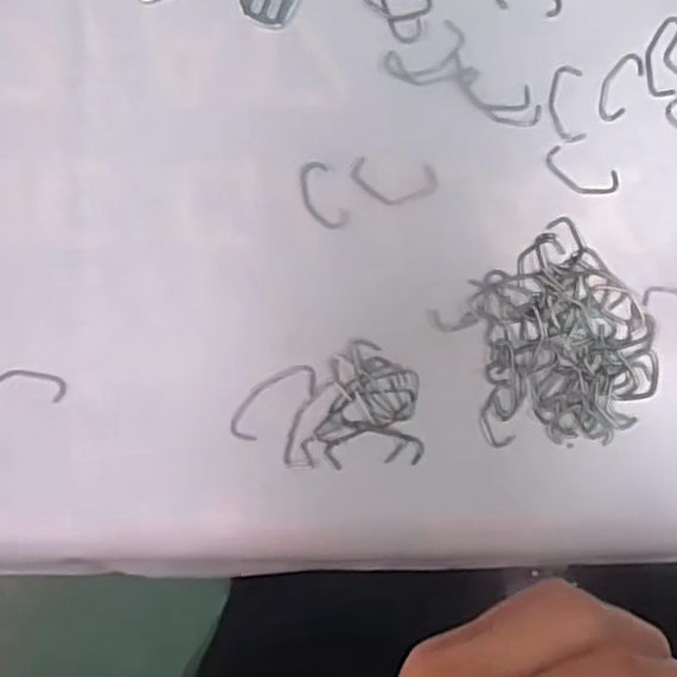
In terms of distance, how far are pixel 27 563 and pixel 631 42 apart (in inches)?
15.11

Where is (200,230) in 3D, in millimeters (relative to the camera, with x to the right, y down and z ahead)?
(-63, -52, 383)

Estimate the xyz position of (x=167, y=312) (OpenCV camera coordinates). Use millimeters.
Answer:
(-77, -13, 382)

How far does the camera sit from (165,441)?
374 mm

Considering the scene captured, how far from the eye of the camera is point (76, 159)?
398 mm

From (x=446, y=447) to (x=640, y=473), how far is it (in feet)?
0.310

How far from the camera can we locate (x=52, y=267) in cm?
39.0

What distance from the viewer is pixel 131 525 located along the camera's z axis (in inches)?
14.57

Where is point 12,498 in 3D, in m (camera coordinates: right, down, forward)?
(-0.142, 0.071, 0.374)

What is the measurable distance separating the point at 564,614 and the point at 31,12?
14.68 inches

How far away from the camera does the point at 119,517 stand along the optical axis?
0.370 m

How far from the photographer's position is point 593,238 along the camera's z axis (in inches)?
14.41

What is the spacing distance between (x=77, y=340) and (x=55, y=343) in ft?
0.034

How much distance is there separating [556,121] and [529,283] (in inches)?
3.33

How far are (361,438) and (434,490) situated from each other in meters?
0.042

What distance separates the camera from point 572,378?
358 millimetres

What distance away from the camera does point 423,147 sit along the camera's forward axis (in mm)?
379

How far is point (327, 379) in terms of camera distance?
370mm
